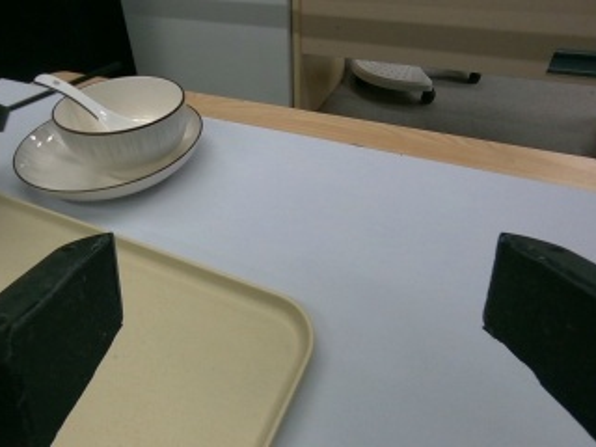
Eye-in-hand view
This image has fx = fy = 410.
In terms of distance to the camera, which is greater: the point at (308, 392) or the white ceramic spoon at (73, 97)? The white ceramic spoon at (73, 97)
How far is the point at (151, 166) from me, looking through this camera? 34.2 centimetres
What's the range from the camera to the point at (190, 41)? 152.9 centimetres
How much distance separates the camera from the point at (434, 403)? 22.2 centimetres
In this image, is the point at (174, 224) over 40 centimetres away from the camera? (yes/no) No
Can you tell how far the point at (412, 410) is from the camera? 21.9 centimetres
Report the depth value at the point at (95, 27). 134.8 centimetres
